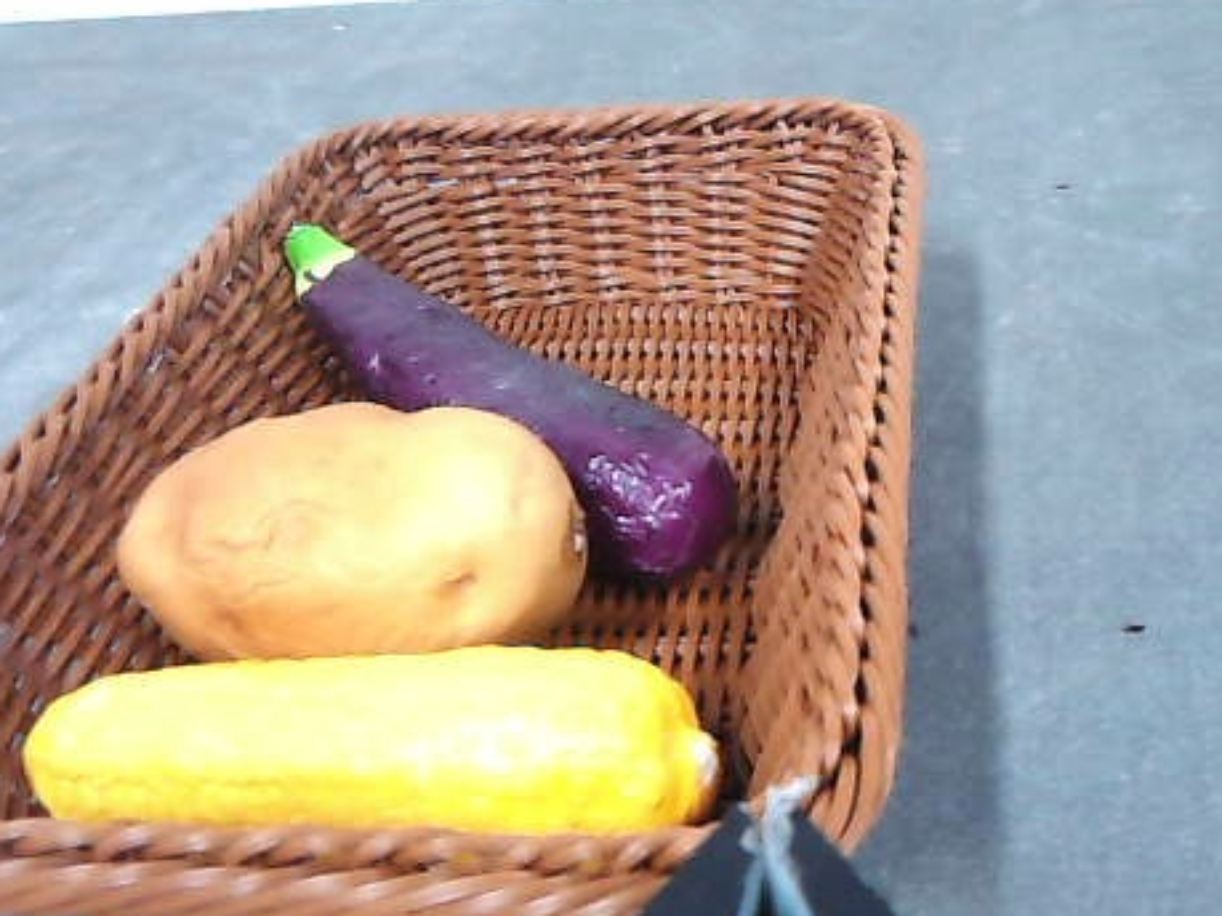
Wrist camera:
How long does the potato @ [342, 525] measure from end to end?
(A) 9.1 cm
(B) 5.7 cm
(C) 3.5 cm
(A) 9.1 cm
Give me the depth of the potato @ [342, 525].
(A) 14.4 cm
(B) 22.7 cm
(B) 22.7 cm
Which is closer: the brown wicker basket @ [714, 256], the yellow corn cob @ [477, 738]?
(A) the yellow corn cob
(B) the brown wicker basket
(A) the yellow corn cob
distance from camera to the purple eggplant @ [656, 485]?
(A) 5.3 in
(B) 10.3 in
(B) 10.3 in
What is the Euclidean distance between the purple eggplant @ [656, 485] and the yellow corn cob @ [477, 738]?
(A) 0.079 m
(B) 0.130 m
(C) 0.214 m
(A) 0.079 m
